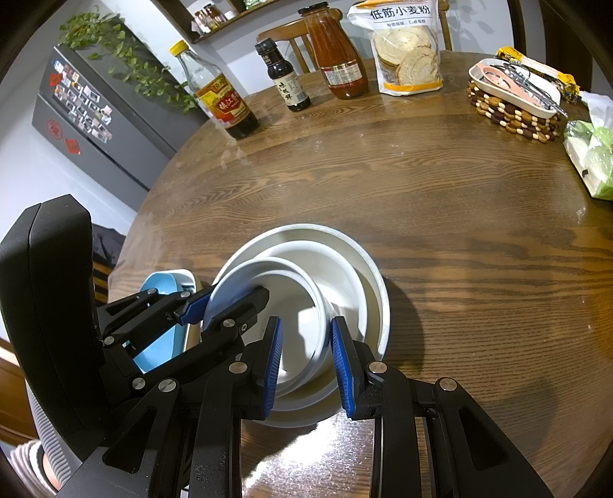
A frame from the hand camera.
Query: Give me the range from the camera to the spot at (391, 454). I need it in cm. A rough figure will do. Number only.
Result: 4
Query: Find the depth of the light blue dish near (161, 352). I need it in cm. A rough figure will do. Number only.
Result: 25
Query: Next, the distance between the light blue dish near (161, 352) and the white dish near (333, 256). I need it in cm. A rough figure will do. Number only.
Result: 25
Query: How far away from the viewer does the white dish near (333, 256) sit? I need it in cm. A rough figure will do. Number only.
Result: 15
